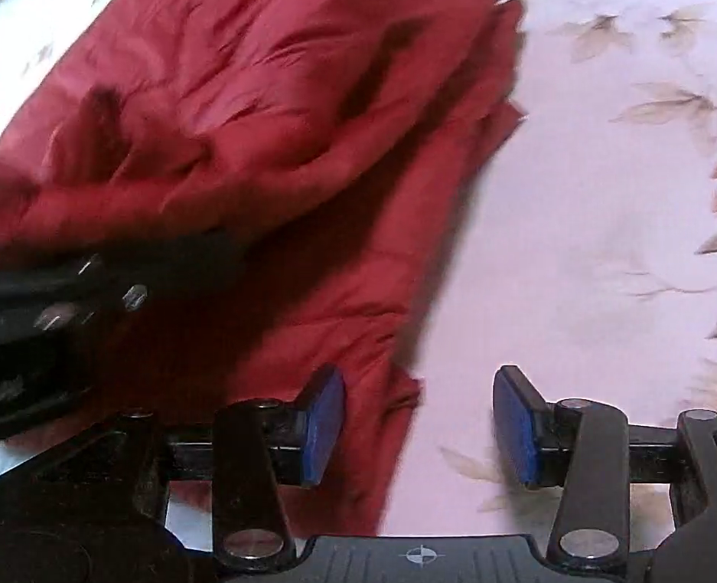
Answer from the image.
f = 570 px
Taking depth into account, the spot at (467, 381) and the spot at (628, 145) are 129 millimeters apart.
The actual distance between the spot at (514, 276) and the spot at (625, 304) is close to 41 millimeters.
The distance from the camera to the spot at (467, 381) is 176 millimeters.
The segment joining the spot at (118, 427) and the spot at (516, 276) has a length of 146 millimeters.
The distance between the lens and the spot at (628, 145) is 219 millimeters.
